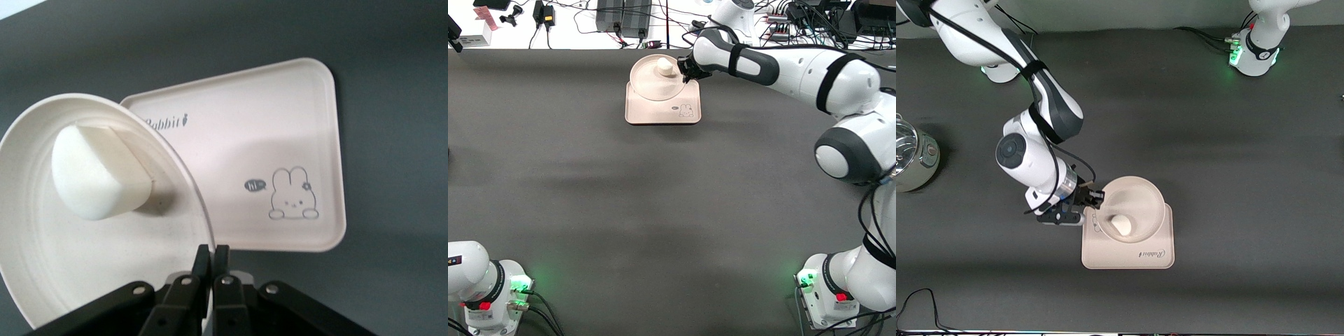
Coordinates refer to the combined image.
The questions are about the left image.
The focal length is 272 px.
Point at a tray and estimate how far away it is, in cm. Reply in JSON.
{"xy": [280, 161], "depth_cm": 32.2}
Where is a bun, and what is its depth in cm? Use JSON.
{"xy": [99, 178], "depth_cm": 16.5}
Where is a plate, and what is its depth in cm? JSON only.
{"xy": [92, 231], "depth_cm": 21.9}
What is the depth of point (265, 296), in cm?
10.6
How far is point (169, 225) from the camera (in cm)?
19.8
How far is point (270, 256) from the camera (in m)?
0.34
